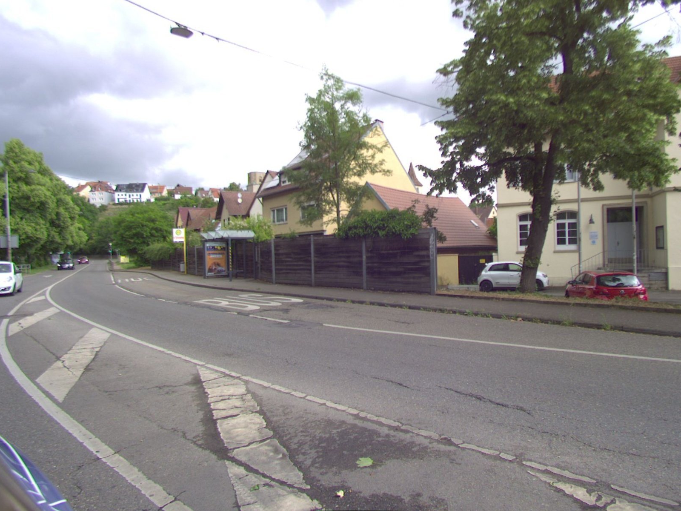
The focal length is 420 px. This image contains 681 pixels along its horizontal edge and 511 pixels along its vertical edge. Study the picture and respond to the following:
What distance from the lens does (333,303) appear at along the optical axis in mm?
13155

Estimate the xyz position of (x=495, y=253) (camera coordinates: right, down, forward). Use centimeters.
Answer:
(1119, -15, 3015)

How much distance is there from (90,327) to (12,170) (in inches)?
2095

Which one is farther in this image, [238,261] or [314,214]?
[238,261]

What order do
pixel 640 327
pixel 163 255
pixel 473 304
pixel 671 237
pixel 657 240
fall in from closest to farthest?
1. pixel 640 327
2. pixel 473 304
3. pixel 671 237
4. pixel 657 240
5. pixel 163 255

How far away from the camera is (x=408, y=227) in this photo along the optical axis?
537 inches

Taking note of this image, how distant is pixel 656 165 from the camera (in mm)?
12064

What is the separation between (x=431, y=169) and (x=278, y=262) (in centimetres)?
832

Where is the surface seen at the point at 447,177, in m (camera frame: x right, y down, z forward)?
(3.74, -2.64, 14.69)

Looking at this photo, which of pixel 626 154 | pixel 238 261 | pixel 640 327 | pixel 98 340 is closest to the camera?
pixel 640 327

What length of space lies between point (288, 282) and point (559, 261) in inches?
595

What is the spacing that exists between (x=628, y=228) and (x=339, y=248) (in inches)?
662

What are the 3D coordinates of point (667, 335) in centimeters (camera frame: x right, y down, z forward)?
(553, 132, 696)

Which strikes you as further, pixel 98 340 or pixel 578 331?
pixel 98 340

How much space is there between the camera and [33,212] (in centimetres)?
5147

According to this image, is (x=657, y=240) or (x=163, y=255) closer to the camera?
(x=657, y=240)

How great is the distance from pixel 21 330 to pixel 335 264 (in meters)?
9.78

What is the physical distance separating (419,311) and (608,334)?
4.42 m

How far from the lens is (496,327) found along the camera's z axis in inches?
329

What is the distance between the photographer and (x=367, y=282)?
15.2 metres

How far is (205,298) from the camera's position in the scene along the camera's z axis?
16.5 meters

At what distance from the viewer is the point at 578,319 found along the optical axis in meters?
8.24

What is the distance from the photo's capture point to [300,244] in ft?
60.1
